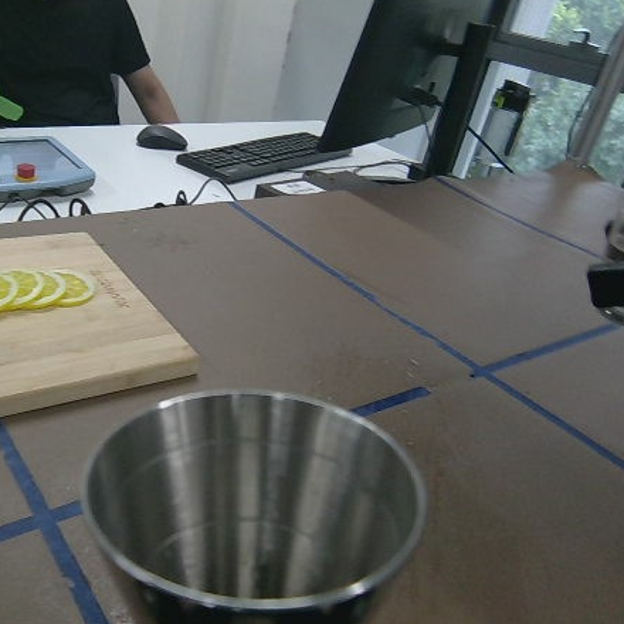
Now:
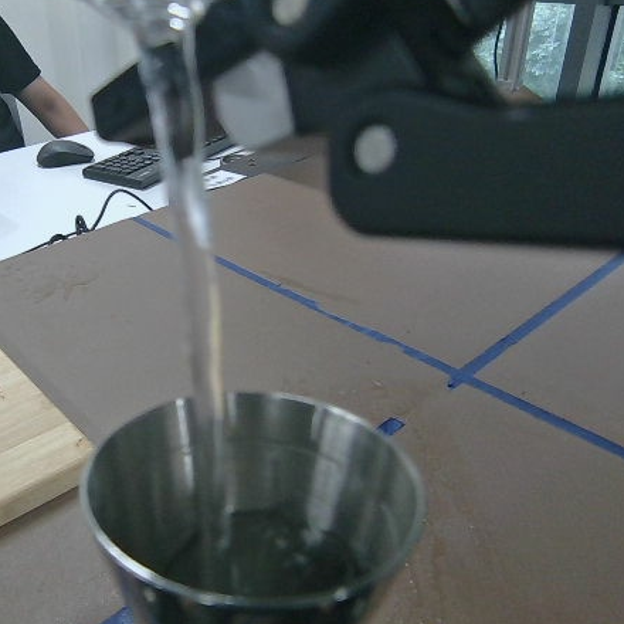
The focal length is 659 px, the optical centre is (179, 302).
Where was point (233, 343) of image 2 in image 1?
[304, 311]
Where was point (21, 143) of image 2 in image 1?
[117, 122]
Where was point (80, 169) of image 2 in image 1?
[174, 155]
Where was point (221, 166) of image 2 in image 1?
[304, 178]
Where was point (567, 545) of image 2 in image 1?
[536, 492]
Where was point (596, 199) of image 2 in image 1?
moved
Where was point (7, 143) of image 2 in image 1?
[105, 119]
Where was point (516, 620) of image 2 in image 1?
[488, 524]
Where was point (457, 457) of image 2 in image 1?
[466, 422]
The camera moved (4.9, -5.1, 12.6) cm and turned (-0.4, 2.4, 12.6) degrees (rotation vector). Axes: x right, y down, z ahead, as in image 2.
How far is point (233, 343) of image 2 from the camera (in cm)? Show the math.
Same point in image 1: (304, 311)
Lens distortion: small
Corrected for the turn = (304, 311) rotated by (0.4, -2.4, -12.6) degrees = (274, 282)
Disparity in y = 282 − 343 = -61 px
Pixels from centre = 282 − 302 = -20 px
Depth = (focal length × move down − pixels from centre × move ahead) / disparity = (659 × (-5.1) − (-20) × 12.6) / (-61) = (-3360.9 − (-252)) / (-61) = -3108.9 / (-61) = 51.0 cm
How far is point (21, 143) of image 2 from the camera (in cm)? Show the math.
Same point in image 1: (117, 122)
Lens distortion: small
Corrected for the turn = (117, 122) rotated by (0.4, -2.4, -12.6) degrees = (50, 137)
Disparity in x = 50 − 21 = 29 px
Pixels from centre = 50 − 179 = -129 px
Depth = (focal length × move right − pixels from centre × move ahead) / disparity = (659 × 4.9 − (-129) × 12.6) / 29 = (3229.1 − (-1625.4)) / 29 = 4854.5 / 29 = 167.4 cm
